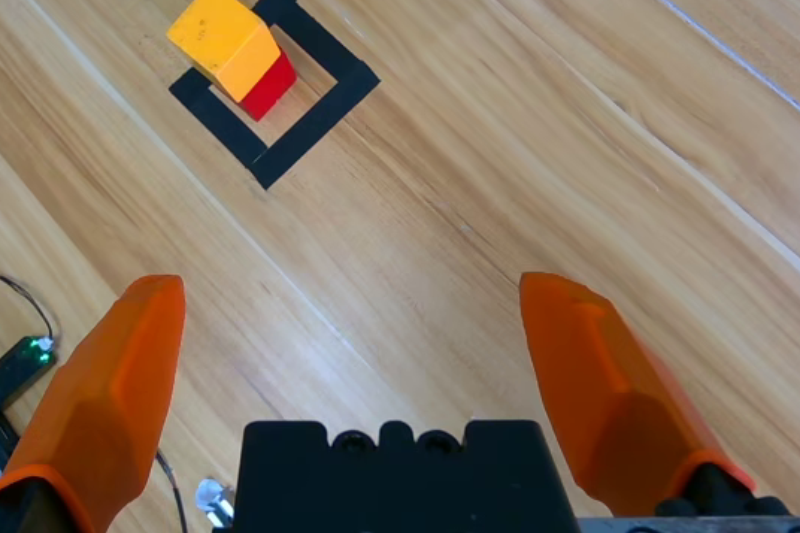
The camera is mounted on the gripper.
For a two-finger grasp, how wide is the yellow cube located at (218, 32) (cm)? 5.3cm
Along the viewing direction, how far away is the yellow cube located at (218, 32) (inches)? 12.2in
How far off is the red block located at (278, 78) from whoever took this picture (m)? 0.364m
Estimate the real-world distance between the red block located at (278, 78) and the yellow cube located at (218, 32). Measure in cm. 6.0cm
